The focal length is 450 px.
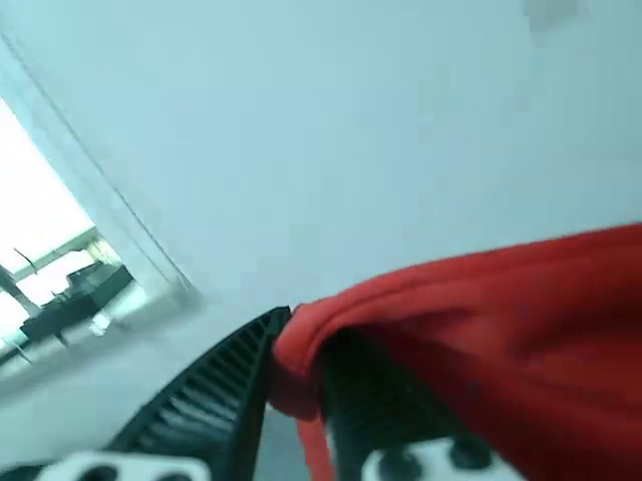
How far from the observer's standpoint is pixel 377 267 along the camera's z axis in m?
0.632

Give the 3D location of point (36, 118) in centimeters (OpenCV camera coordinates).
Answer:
(-35.1, -15.3, 56.4)

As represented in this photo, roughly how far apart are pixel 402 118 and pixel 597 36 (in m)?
0.238

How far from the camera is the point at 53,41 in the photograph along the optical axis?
539mm

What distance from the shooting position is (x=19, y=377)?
70.0cm

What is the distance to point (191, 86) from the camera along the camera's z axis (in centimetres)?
55.3

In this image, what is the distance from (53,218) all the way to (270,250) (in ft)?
1.082

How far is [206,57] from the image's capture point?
1.779ft

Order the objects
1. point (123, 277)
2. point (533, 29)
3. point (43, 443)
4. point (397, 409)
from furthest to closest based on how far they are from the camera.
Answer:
point (43, 443) → point (123, 277) → point (533, 29) → point (397, 409)

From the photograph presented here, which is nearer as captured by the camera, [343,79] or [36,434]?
[343,79]

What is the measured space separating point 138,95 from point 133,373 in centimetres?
41.1

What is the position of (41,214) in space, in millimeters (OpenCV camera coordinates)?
(-407, -39, 666)

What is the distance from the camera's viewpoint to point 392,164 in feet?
1.887

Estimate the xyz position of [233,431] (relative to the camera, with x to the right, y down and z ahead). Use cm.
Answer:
(-1.6, 3.6, 8.5)

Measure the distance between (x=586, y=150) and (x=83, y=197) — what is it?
63.6cm

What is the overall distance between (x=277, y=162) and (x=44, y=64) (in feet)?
0.987

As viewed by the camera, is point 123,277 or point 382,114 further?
point 123,277

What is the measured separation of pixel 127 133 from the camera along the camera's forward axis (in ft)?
1.874

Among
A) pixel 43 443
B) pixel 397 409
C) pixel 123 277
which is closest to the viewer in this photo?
pixel 397 409

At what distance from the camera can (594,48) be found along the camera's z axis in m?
0.528

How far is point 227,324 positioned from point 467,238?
361 mm

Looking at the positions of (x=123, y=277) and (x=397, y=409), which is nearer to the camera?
(x=397, y=409)

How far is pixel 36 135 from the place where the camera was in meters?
0.570
